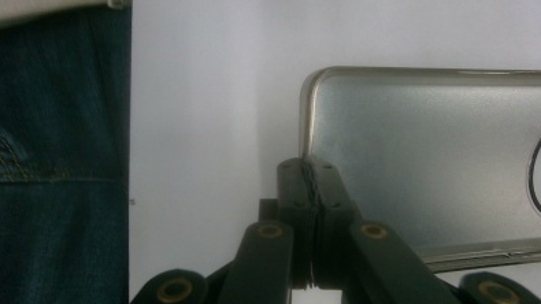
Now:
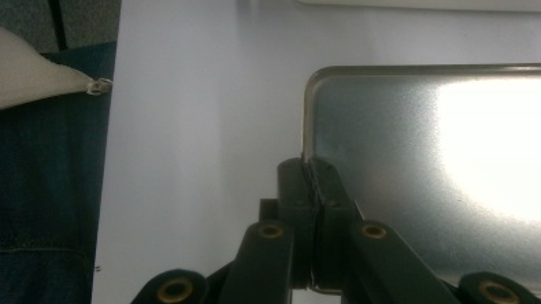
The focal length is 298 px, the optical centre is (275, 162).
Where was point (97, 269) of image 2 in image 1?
[132, 202]
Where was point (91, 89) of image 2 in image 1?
[111, 0]
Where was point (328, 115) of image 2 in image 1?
moved
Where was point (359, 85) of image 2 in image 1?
moved
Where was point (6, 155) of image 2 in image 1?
[34, 79]
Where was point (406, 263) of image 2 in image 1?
on the gripper
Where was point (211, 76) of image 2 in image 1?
out of view
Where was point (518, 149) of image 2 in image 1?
out of view
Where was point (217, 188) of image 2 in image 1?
[259, 115]
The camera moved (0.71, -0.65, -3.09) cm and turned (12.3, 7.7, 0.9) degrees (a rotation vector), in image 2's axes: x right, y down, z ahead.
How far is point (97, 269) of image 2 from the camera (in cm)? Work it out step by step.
In image 1: (132, 202)
Lens distortion: small
Without the rotation = (132, 202) rotated by (-12.3, -7.7, -0.9) degrees = (70, 280)
Parallax in x = 70 - 97 = -27 px
Pixels from centre = 70 - 275 = -205 px
Depth = (focal length × move right - pixels from centre × move ahead) / parallax = (298 × 0.71 - (-205) × (-3.09)) / (-27) = (211.58 - 633.45) / (-27) = -421.87 / (-27) = 15.6 cm
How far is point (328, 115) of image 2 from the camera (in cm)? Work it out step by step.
In image 1: it moved, so can't triangulate
Estimated depth ≈ 9.2 cm
